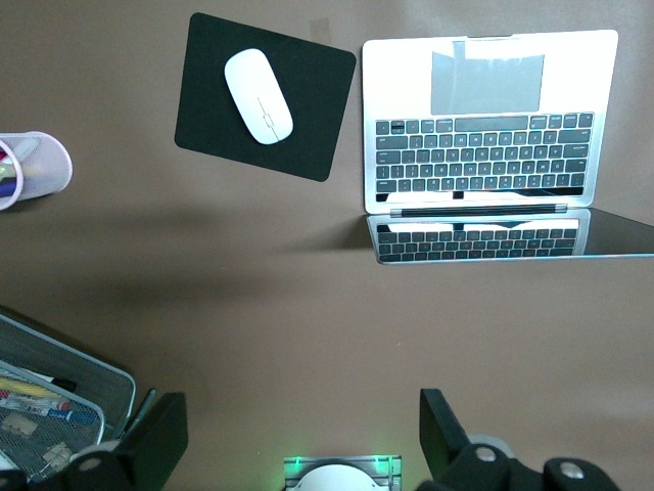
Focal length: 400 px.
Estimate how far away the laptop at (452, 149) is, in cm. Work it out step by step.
True size ~ 30.1 cm
Endpoints: (364, 153), (601, 143)
Size in the image = sqrt((601 - 364)**2 + (153 - 143)**2) = 237 px
Depth = focal length * true size / size in the image = 400 * 30.1 / 237 = 50.8 cm
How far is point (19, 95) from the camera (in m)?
0.501
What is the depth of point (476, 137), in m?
0.499
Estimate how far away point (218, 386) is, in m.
0.622
